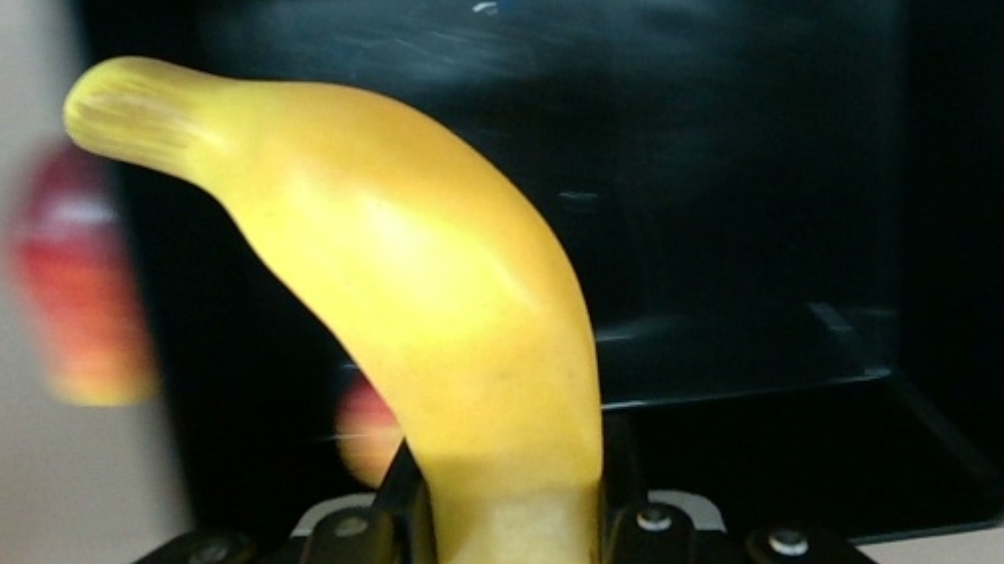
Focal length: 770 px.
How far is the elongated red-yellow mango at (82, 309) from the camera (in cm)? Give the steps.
Physical size ≈ 10.7 cm
Opposite edges: (41, 158), (108, 405)
Apparent size = √((108 - 41)² + (405 - 158)²) = 256 px
Depth = focal length × physical size / apparent size = 770 × 10.7 / 256 = 32.2 cm
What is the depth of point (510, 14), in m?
0.334
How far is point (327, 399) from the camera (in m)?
0.366
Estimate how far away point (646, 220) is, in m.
0.362
